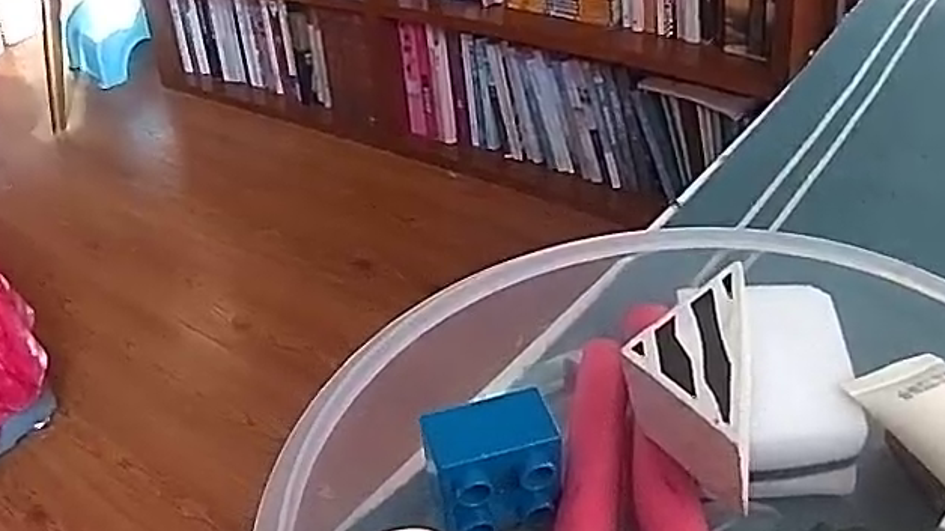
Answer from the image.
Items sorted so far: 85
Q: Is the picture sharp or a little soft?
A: A little soft and blurry.
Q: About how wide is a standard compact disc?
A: About 12 centimetres
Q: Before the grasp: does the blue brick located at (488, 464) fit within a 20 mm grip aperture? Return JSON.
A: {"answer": false}
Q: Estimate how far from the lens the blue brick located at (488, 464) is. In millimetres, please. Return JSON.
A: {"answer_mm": 217}
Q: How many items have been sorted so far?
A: 85 items
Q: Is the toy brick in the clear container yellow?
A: No, the toy brick in the container is blue.
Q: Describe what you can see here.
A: A clear round container holding a blue toy brick, a white block, a striped triangular piece and pink items sits on a green surface with white lines, with a wooden floor and bookshelves behind it.
